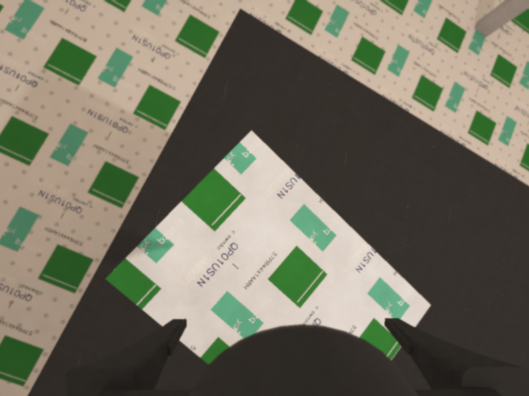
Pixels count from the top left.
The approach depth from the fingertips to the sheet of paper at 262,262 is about 13.8 centimeters.
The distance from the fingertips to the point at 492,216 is 35.0 centimeters.
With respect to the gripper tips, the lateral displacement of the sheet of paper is 1.3 centimeters to the left.
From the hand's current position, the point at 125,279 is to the left.
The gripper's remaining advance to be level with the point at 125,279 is 11.2 centimeters.
